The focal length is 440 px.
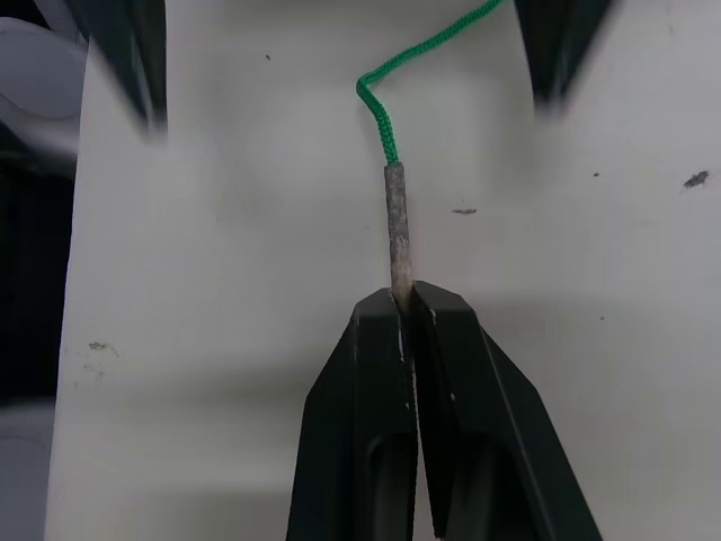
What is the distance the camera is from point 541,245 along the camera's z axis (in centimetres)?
10.4

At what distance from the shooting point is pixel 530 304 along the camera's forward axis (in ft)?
0.330

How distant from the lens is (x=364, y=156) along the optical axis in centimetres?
11.0

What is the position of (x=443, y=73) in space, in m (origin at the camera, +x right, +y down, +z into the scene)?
(0.022, -0.050, 0.114)

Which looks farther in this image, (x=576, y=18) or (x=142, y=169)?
(x=142, y=169)

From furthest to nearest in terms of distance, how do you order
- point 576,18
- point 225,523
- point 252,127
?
1. point 252,127
2. point 225,523
3. point 576,18

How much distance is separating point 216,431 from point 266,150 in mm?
68

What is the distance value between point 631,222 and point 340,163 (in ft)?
0.234

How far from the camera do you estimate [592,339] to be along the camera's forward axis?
0.323ft

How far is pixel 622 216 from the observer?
0.343 ft

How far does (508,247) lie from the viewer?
104 mm

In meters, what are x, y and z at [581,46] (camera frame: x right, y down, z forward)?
(0.035, -0.034, 0.068)

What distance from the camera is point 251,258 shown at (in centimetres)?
10.7

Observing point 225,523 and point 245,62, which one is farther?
point 245,62

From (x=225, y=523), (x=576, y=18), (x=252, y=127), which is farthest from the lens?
(x=252, y=127)

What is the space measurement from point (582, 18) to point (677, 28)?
7.5 centimetres

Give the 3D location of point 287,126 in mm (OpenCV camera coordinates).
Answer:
(-18, -36, 114)

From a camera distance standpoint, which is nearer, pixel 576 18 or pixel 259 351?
pixel 576 18

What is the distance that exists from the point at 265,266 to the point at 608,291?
0.080 m

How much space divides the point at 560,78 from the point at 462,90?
0.045 meters

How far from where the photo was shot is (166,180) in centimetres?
11.3

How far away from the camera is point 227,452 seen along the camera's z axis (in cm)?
9.7

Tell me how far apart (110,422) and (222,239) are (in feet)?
0.160
